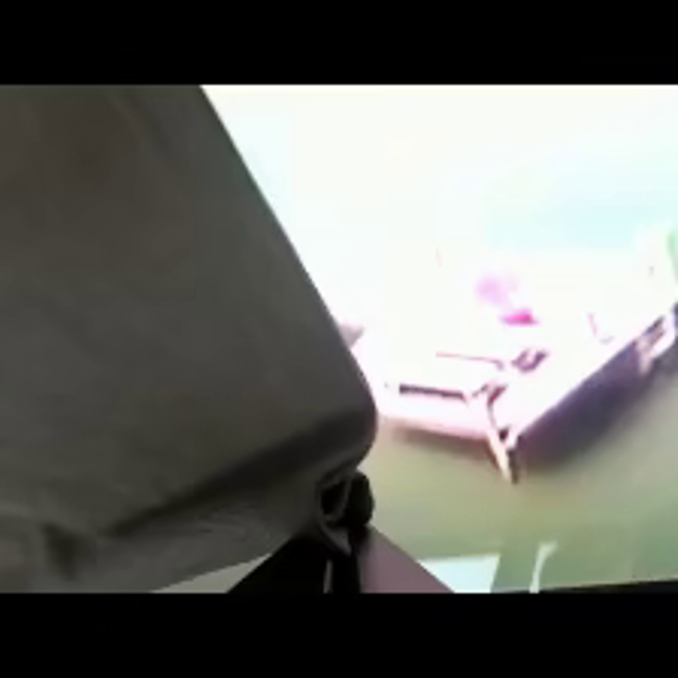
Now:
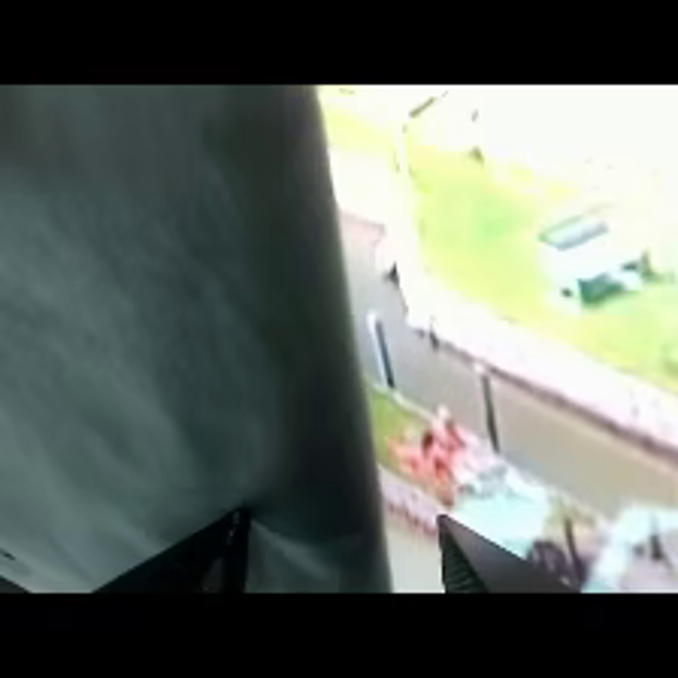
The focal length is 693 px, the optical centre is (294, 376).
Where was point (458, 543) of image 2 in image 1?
on the gripper
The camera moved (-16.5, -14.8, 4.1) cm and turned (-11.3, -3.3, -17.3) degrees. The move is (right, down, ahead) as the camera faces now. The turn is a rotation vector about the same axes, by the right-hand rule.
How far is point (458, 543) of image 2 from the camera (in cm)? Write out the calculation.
In image 1: it moves with the camera, so can't triangulate
Estimated depth ≈ 16.7 cm
